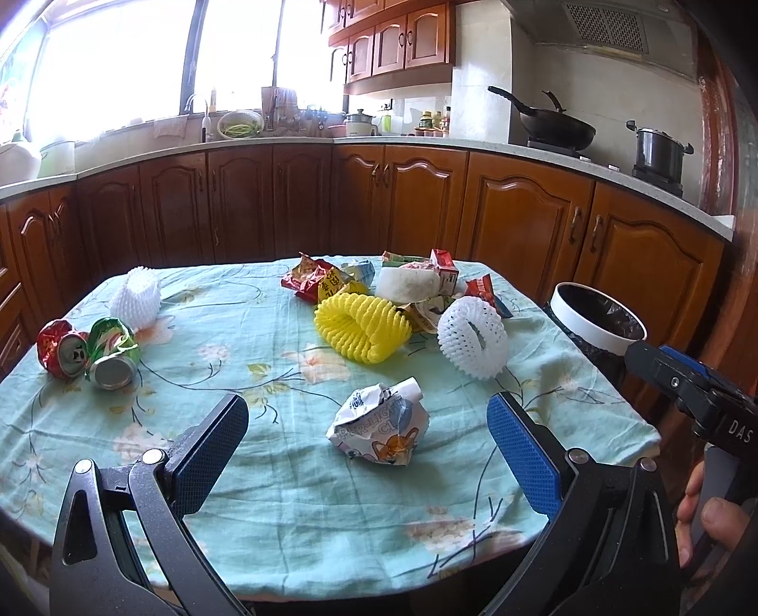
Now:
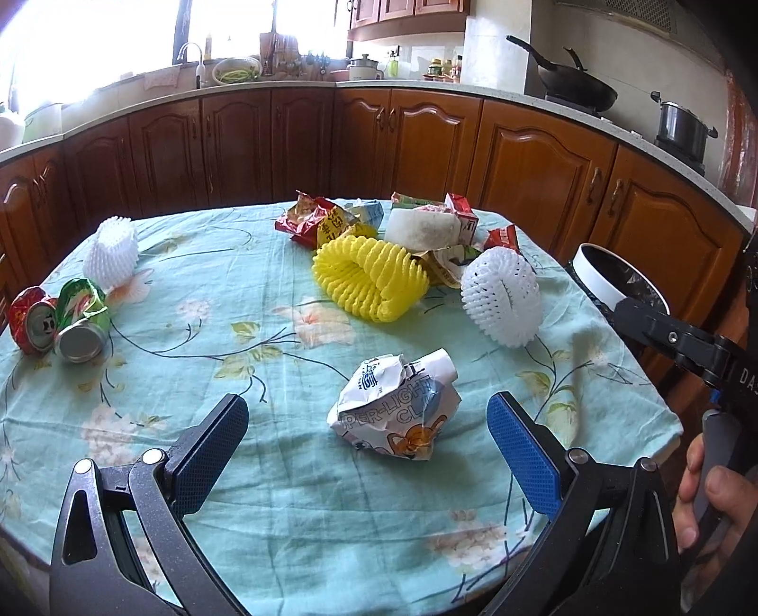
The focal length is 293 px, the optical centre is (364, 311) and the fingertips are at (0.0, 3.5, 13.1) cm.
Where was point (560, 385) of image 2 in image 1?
[526, 408]
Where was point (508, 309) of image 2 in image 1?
[478, 347]
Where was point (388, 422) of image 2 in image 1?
[372, 433]
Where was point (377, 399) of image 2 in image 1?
[363, 415]
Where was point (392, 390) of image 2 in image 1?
[374, 408]
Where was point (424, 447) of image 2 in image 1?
[401, 453]
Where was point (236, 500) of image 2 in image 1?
[252, 497]
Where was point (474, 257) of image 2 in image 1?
[448, 306]
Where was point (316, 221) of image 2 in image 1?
[317, 279]
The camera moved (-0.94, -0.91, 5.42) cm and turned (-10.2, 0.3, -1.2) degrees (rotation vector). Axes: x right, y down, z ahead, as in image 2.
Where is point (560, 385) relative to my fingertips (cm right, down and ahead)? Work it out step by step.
Match in image 1: (526, 408)
Lens distortion: too large to triangulate
Estimated depth ≈ 19.3 cm
Right of the camera ≈ 15.8 cm
Down from the camera ≈ 6.0 cm
Offset = (right, down, depth) - fingertips = (15.8, 6.0, 19.3) - (0.0, 3.5, 13.1) = (15.8, 2.5, 6.2) cm
Would closing now pinch that exact spot? no
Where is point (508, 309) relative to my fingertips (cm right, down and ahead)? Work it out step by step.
Match in image 1: (478, 347)
Lens distortion: too large to triangulate
Estimated depth ≈ 21.4 cm
Right of the camera ≈ 11.5 cm
Down from the camera ≈ -0.2 cm
Offset = (right, down, depth) - fingertips = (11.5, -0.2, 21.4) - (0.0, 3.5, 13.1) = (11.5, -3.7, 8.3) cm
Would closing now pinch that exact spot? no
